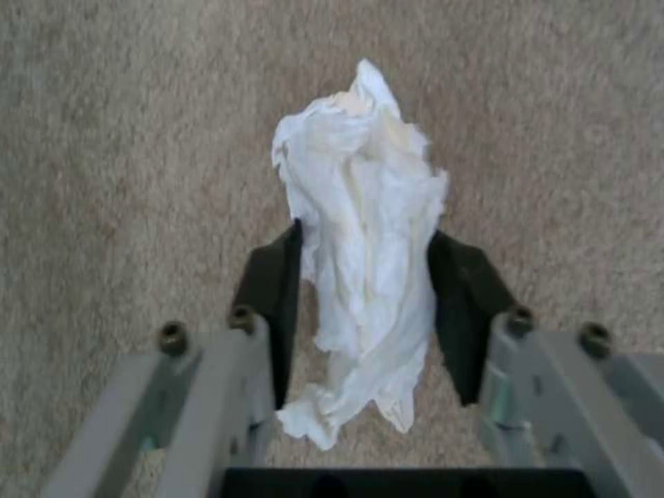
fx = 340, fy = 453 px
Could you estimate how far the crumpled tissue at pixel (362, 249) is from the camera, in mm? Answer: 117 mm.
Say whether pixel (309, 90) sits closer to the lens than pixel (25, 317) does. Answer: Yes.
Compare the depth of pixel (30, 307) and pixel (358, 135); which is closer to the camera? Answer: Pixel (358, 135).
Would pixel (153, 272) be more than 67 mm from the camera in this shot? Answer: Yes.
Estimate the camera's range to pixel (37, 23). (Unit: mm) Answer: 161 mm.
